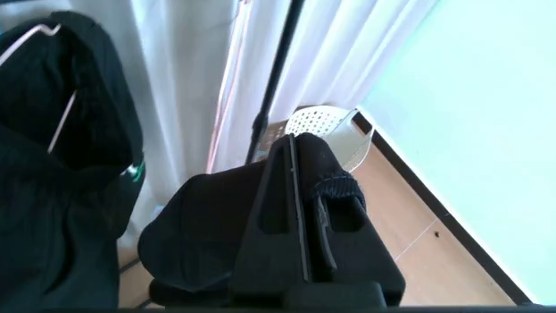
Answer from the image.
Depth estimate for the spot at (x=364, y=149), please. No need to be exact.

Approximately 136 centimeters.

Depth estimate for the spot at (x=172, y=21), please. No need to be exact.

Approximately 63 centimeters.

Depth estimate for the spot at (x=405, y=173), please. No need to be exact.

Approximately 168 centimeters.

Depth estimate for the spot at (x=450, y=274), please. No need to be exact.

Approximately 147 centimeters.

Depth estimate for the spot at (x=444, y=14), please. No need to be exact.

Approximately 119 centimeters.

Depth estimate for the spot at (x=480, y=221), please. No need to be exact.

Approximately 148 centimeters.

